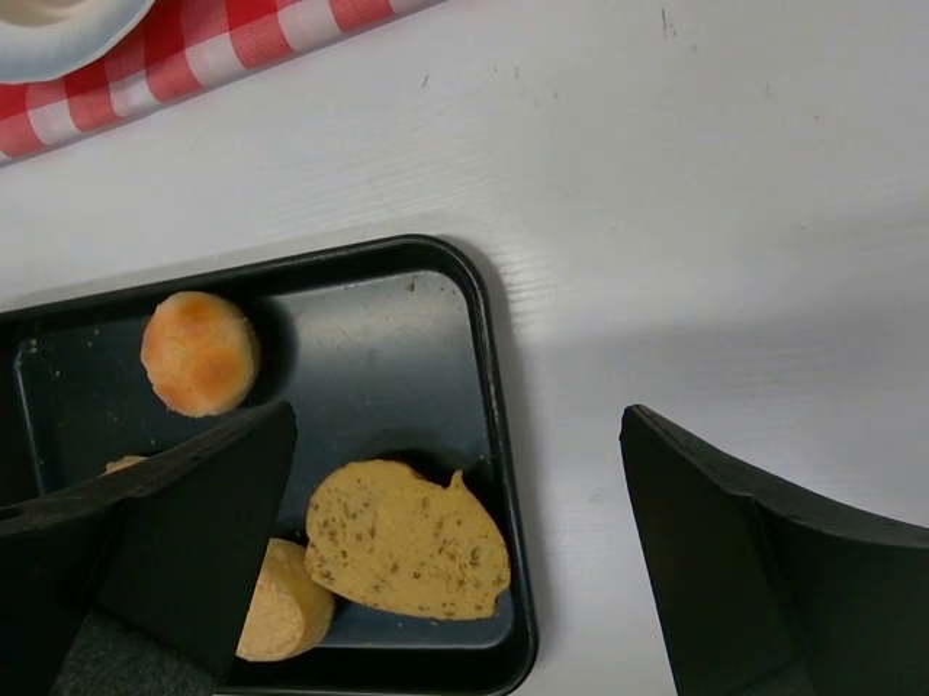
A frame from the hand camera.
Before grasping the bread at [401, 544], does the gripper need to go left? True or false? True.
What's the remaining forward stroke to the bread at [401, 544]? Use m. Tell me briefly. The bread at [401, 544] is 0.026 m ahead.
